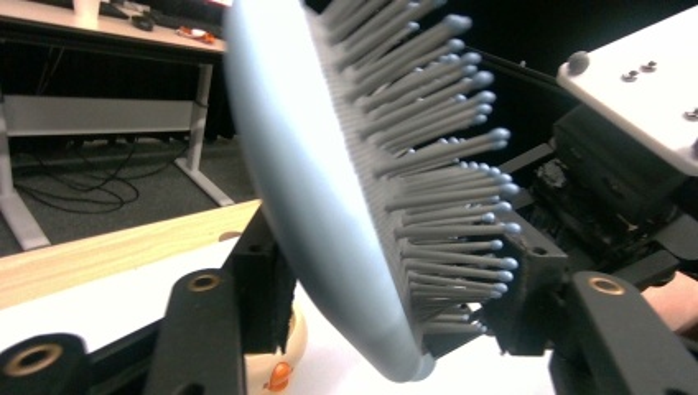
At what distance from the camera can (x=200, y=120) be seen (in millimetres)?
1744

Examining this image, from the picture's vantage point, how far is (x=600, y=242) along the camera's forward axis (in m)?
0.139

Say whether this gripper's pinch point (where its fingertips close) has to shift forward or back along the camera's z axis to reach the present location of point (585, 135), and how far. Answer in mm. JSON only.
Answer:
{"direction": "forward", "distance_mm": 19}

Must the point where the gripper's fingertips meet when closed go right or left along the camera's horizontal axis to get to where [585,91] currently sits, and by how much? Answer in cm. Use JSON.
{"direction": "right", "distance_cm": 6.9}

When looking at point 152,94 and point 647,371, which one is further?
point 152,94

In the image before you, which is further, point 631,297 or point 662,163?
point 662,163

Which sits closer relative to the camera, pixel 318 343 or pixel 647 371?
pixel 647 371

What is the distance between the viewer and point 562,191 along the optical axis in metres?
0.153

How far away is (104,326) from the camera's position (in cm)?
33.4

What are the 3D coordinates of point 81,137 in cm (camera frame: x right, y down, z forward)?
(-130.1, -29.3, 172.2)

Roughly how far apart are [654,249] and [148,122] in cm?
184.4

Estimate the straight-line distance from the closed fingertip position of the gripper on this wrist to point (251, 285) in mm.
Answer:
51

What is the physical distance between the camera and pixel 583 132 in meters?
0.133

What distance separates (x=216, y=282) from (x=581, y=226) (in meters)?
0.142

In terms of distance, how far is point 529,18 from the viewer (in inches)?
49.63

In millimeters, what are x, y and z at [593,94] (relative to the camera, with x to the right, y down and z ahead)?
(81, -34, 117)

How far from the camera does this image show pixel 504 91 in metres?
1.225

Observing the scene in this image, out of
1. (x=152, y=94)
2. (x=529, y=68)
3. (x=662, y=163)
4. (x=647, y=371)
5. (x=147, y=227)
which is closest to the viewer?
(x=647, y=371)

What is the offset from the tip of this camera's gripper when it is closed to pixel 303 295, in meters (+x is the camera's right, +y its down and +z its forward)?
(-0.067, 0.116, 0.338)

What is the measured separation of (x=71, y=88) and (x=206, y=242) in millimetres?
1348

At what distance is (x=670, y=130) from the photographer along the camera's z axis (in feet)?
0.341

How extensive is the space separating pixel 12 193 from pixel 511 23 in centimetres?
194.2

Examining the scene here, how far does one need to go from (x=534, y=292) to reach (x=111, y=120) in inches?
70.71

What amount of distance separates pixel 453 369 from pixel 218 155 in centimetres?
204.1

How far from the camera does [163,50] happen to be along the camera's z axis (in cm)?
98.8

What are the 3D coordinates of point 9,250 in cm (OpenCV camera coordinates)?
(-110.3, 17.3, 115.2)

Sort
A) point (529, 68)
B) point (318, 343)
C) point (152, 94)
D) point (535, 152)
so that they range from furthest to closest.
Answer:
point (152, 94), point (529, 68), point (318, 343), point (535, 152)
